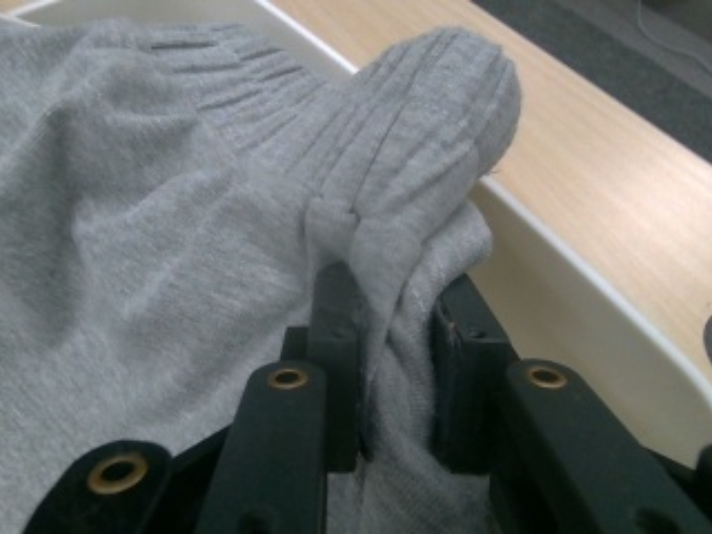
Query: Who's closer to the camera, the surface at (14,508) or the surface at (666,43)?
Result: The surface at (14,508).
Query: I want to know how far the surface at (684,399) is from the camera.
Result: 4.8 in.
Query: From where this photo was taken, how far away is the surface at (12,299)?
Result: 4.7 in.
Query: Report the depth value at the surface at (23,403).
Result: 4.6 in.
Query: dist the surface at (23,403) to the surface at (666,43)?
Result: 65.4 in.
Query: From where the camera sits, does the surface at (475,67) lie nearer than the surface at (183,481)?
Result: No.
